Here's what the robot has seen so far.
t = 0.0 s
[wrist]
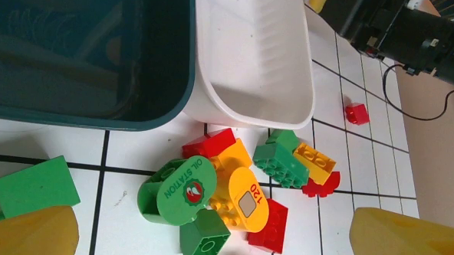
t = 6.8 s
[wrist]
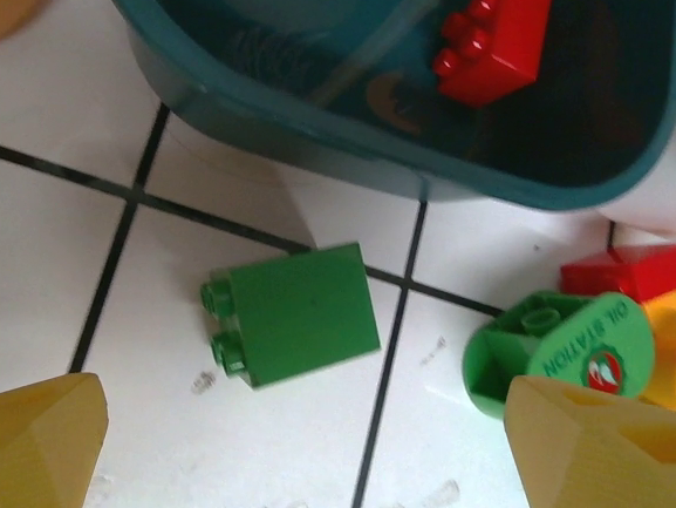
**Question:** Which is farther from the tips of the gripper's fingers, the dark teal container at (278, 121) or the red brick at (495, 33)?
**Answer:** The red brick.

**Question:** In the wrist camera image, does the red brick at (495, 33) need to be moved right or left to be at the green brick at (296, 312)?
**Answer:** Left.

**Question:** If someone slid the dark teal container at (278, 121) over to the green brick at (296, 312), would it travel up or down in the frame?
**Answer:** Down.

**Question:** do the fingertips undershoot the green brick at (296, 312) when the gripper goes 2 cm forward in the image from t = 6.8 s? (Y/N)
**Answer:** Y.

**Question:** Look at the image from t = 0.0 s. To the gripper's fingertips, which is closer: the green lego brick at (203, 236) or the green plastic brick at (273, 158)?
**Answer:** The green lego brick.

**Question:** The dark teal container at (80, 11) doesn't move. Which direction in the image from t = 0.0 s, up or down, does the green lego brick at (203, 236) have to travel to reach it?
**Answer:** Up.

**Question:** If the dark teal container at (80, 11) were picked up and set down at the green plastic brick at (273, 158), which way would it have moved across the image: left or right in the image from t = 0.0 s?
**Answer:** Right.

